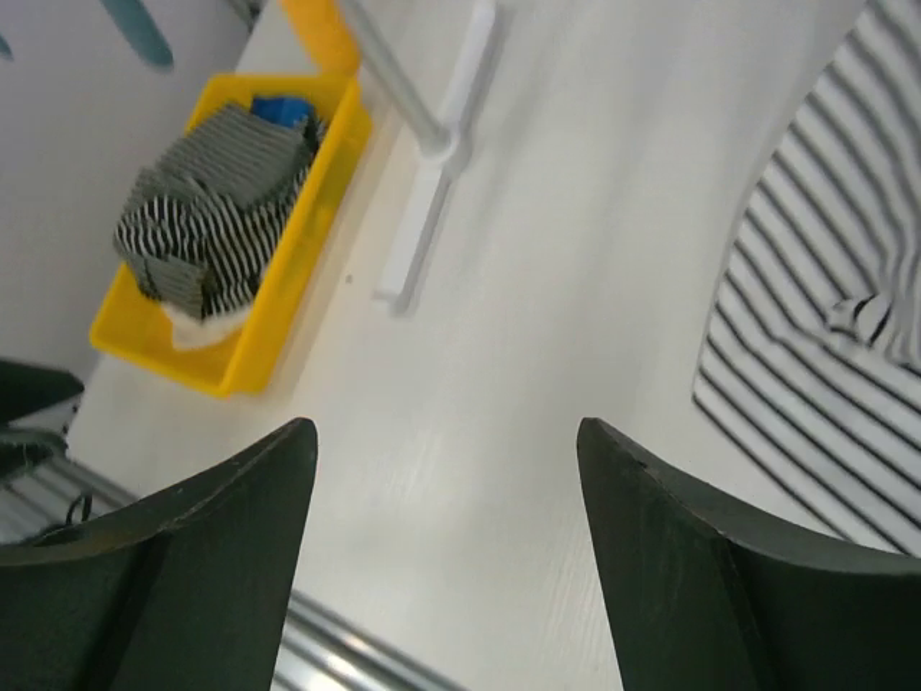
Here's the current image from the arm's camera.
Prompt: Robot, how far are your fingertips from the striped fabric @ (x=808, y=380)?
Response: Close to 36.4 centimeters.

